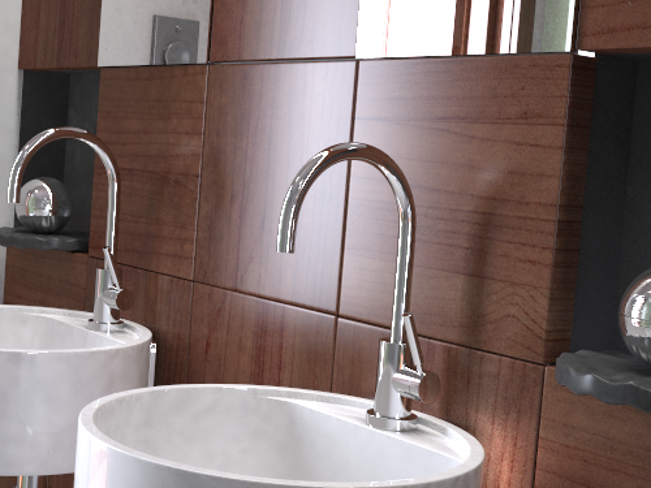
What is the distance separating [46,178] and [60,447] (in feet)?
2.08

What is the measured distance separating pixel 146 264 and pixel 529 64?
77 centimetres

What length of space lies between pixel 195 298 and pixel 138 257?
169 mm

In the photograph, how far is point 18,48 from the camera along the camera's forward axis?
6.98ft

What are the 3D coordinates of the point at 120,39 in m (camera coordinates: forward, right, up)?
(1.84, -0.33, 0.33)

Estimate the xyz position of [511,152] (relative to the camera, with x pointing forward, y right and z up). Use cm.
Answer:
(124, 19, 10)

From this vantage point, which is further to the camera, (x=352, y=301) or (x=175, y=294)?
(x=175, y=294)

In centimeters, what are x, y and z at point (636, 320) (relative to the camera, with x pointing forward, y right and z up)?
(106, 27, -7)

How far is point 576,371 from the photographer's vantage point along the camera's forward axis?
106 centimetres

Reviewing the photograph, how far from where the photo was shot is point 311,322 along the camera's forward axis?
148 centimetres

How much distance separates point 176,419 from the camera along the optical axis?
1.35 metres

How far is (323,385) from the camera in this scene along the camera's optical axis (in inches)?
57.6

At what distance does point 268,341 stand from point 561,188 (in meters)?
0.50

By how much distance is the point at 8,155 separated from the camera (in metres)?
2.14

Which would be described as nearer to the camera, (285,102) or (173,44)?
(285,102)

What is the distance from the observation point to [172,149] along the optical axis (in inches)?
68.0

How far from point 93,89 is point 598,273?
119 cm

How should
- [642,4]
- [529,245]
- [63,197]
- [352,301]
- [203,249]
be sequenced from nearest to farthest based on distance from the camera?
[642,4], [529,245], [352,301], [203,249], [63,197]

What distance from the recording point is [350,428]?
51.4 inches

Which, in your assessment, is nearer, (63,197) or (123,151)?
(123,151)

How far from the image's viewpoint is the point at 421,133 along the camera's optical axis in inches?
52.8

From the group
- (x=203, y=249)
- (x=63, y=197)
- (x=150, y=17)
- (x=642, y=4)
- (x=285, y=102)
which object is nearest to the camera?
(x=642, y=4)

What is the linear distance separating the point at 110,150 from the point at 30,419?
1.49 ft
